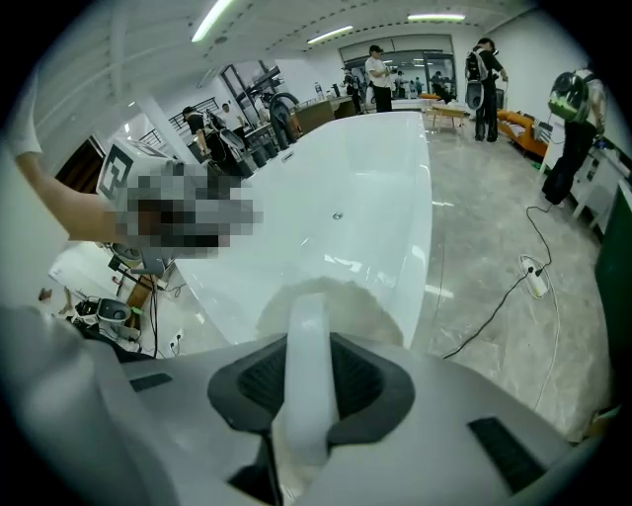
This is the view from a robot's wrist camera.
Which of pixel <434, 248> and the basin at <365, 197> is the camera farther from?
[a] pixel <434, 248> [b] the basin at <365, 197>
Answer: b
